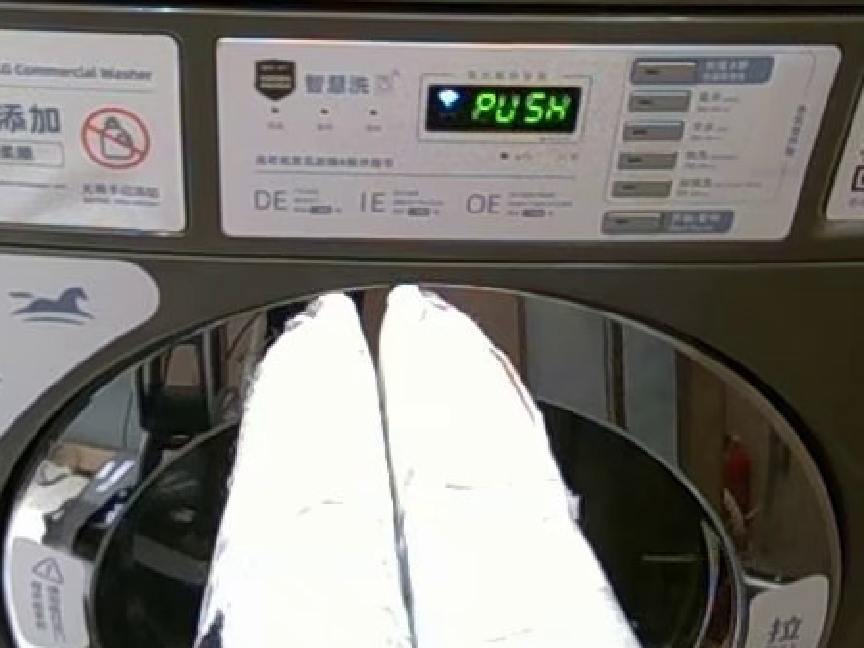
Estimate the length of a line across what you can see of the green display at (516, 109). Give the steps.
True size ≈ 7.0 cm
Edges: (426, 109), (580, 109)
Size in the image = 580 - 426 = 154 px
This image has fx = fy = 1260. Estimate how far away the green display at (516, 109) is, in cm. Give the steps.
Depth = focal length · true size / size in the image = 1260 · 7.0 / 154 = 57.3 cm
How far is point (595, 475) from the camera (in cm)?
71.7
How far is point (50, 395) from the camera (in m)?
0.69
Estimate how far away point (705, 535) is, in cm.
74.9
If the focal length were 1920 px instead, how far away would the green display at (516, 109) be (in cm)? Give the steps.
Depth = focal length · true size / size in the image = 1920 · 7.0 / 154 = 87.3 cm
